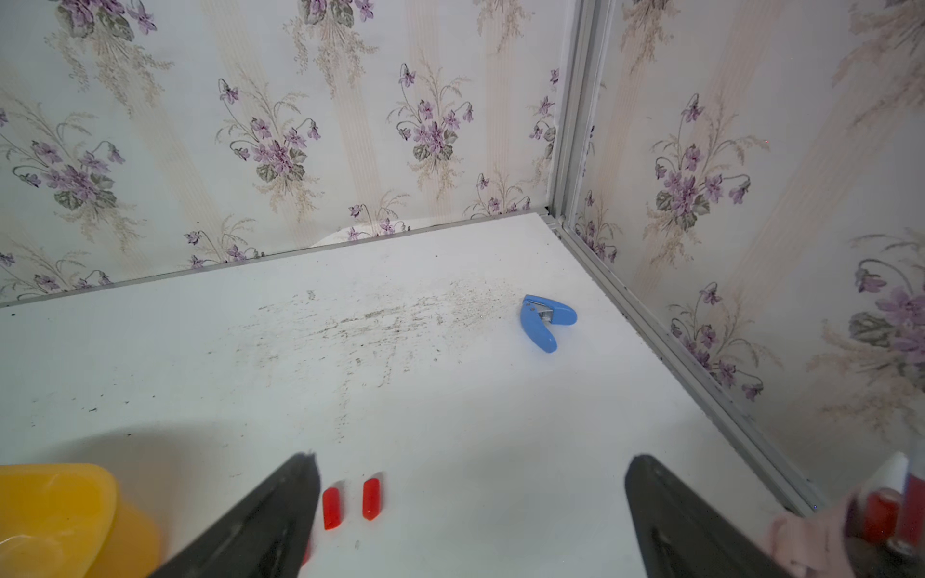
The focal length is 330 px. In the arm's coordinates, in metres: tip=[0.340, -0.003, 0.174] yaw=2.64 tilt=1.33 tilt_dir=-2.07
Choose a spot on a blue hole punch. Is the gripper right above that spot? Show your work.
Blue hole punch: at (541, 309)
Going straight down, the gripper lands: below the image
Gap right in the image ~ 0.079 m
Gap up in the image ~ 0.222 m
Image right, in the arm's axes = (cos(yaw), sin(yaw)) = (cos(2.64), sin(2.64)) = (-0.877, 0.481)
Image up, in the arm's axes = (-sin(yaw), cos(yaw)) = (-0.481, -0.877)
Move = gap right * image right + gap up * image up = 0.079 * (-0.877, 0.481) + 0.222 * (-0.481, -0.877) = (-0.176, -0.157) m
Goal = tip + move = (0.340, -0.003) + (-0.176, -0.157) = (0.164, -0.160) m
Length of the move = sqrt((-0.176)**2 + (-0.157)**2) = 0.236 m
Lined up (within 0.02 m)? 0.236 >= 0.02, so no
